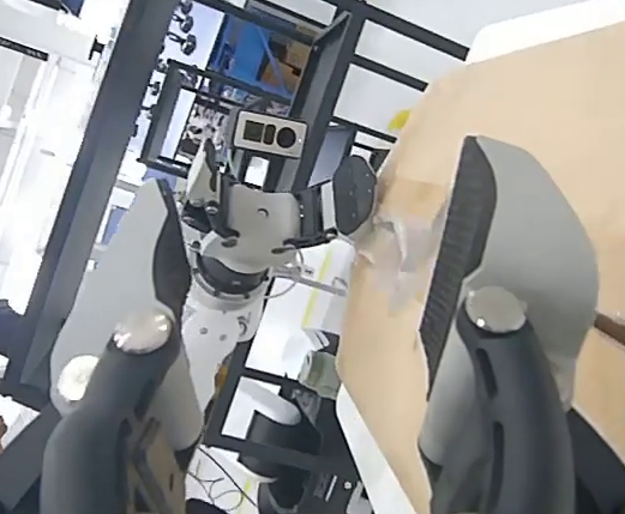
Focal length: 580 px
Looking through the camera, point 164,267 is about 10.6 cm away.
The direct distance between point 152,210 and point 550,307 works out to 7.0 cm.
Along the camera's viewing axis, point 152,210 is 10.9 cm out.
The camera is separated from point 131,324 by 9.0 cm.
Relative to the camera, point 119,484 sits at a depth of 7.2 cm.
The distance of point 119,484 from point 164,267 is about 4.1 cm.
